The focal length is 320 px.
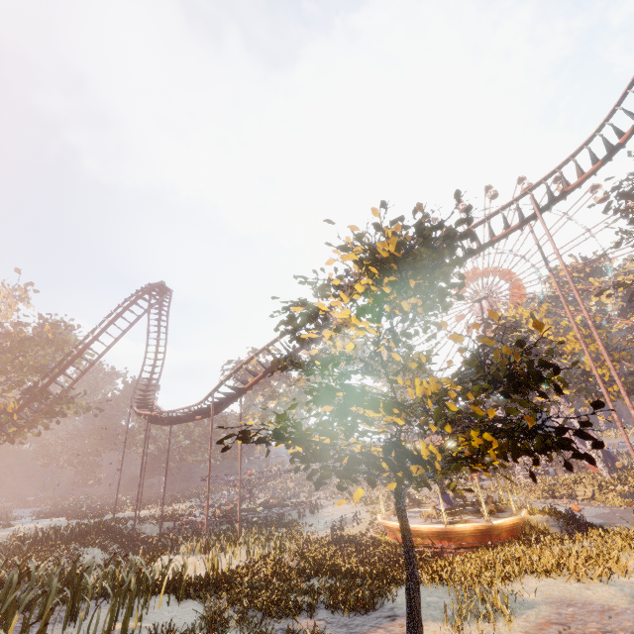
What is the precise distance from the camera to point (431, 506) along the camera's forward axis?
16031mm

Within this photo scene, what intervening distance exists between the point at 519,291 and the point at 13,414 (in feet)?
205

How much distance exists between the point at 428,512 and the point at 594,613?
402 inches

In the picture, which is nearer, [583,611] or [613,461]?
[583,611]

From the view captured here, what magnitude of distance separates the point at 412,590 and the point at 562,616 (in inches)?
170

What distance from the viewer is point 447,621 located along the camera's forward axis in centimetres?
623

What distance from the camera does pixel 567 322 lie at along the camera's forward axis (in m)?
32.1

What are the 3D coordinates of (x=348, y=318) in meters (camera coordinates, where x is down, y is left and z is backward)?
(0.03, -0.57, -5.77)

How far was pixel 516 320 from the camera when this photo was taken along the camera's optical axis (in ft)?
114

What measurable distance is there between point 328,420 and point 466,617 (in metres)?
6.34

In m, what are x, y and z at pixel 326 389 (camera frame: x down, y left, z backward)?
(0.85, -0.11, -3.70)

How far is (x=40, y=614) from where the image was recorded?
7.55 meters

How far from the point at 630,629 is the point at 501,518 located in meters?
11.2

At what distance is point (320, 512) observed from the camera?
31.5m

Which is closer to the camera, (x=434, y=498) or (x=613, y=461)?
(x=434, y=498)

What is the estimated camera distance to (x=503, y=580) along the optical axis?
826cm

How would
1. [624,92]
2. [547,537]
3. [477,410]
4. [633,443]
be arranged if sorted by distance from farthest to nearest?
[633,443] → [624,92] → [547,537] → [477,410]

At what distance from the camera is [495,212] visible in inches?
723

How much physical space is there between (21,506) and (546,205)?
96.2 meters

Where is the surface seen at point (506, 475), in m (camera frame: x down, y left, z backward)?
(21.56, -25.88, -43.25)

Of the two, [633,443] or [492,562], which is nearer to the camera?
[492,562]

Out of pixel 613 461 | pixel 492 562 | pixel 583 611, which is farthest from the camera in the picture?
pixel 613 461

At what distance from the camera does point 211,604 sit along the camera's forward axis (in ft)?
26.6
